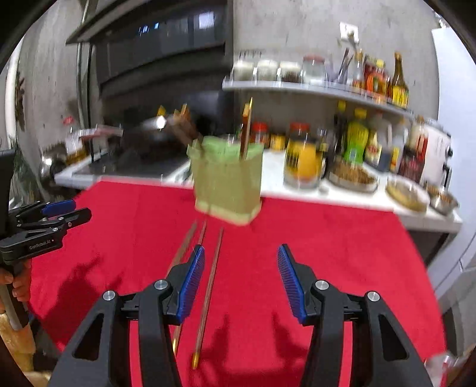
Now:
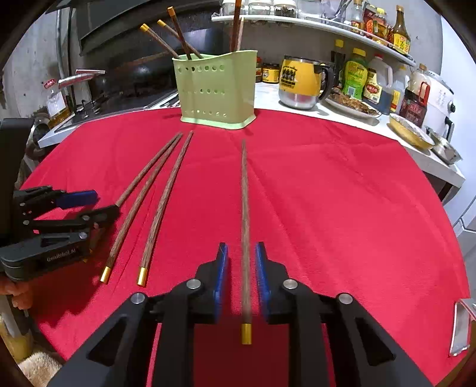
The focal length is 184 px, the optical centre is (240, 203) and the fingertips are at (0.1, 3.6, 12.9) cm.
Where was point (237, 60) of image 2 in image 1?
[245, 168]
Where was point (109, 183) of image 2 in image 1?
[133, 264]
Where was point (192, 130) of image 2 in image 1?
[205, 221]
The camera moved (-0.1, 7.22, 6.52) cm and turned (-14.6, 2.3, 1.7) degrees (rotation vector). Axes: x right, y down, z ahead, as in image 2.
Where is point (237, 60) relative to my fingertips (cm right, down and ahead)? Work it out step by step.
In image 1: (245, 168)
Lens distortion: too large to triangulate
Estimated depth ≈ 20.9 cm
Right of the camera ≈ -0.4 cm
Down from the camera ≈ -21.0 cm
From the fingertips = (right, down, depth) - fingertips = (-0.4, -21.0, 20.9) - (0.1, 3.6, 12.9) = (-0.5, -24.6, 8.0) cm
Would closing now pinch that exact spot? no
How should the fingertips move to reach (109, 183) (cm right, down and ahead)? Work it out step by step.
In image 1: (133, 264)
Lens distortion: too large to triangulate
Estimated depth ≈ 20.6 cm
Right of the camera ≈ -18.2 cm
Down from the camera ≈ -2.7 cm
From the fingertips = (right, down, depth) - fingertips = (-18.2, -2.7, 20.6) - (0.1, 3.6, 12.9) = (-18.3, -6.3, 7.7) cm
Would closing now pinch that exact spot? no
